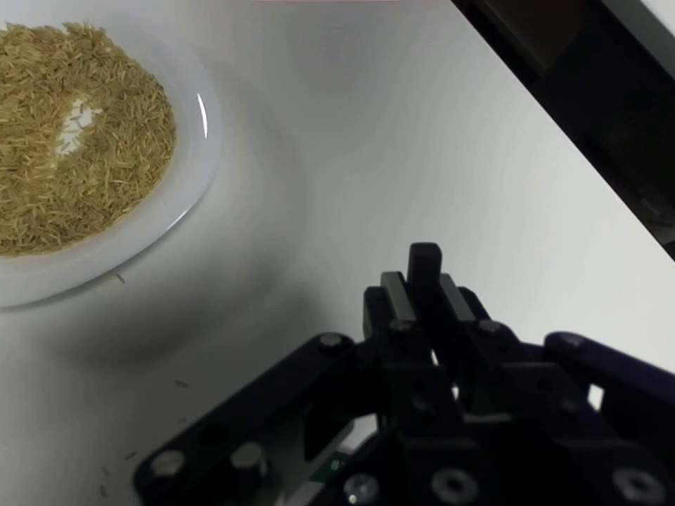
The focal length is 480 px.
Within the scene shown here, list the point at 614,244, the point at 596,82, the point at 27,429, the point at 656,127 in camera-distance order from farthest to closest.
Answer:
1. the point at 656,127
2. the point at 596,82
3. the point at 614,244
4. the point at 27,429

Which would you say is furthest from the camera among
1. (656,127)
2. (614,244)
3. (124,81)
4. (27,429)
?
(656,127)

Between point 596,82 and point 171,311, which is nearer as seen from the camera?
point 171,311

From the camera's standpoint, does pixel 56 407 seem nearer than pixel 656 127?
Yes

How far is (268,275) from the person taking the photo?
31.0 centimetres

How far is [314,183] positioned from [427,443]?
0.868 ft

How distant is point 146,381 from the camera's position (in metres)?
0.285

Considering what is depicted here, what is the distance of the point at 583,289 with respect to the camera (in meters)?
0.333

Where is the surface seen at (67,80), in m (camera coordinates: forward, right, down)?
(0.319, -0.182, -0.116)

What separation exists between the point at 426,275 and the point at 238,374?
174 millimetres

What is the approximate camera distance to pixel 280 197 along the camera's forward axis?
326mm

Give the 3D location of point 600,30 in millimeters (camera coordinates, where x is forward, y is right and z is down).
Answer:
(450, 243, -205)

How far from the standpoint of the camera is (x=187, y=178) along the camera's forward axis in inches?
11.90

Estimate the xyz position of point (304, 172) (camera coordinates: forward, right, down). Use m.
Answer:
(0.332, -0.023, -0.056)

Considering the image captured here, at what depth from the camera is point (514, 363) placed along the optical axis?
106 millimetres

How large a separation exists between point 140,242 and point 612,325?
0.310 meters

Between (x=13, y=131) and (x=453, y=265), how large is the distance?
0.981 ft

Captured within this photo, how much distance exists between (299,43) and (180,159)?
0.433ft

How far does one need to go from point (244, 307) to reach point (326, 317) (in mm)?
53

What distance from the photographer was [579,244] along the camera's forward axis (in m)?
0.341

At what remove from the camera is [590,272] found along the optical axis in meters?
0.337

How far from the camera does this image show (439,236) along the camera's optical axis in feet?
1.085
